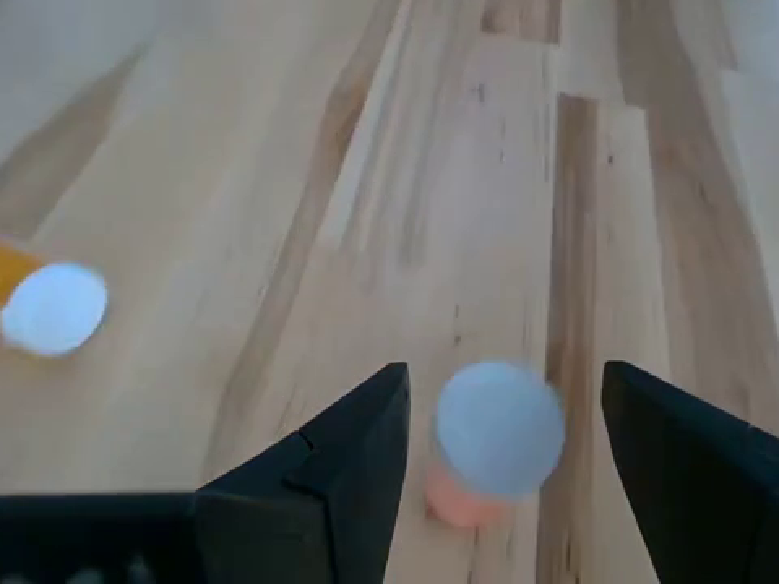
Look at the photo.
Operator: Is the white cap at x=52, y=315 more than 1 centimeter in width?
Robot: Yes
